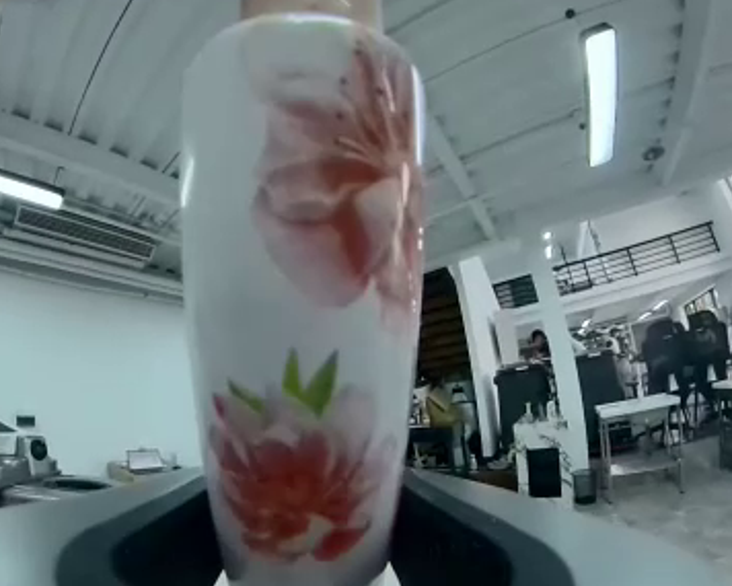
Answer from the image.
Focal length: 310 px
How far is the spot at pixel 68,161 to the spot at pixel 521,424?
[A] 3.93 m
[B] 5.81 m
Answer: A
Is the spot at pixel 68,161 or is the spot at pixel 558,268 the farther one from the camera?
[A] the spot at pixel 68,161
[B] the spot at pixel 558,268
Answer: B
does the camera sit more than 3 m from the spot at pixel 114,101
[A] No
[B] Yes
Answer: A
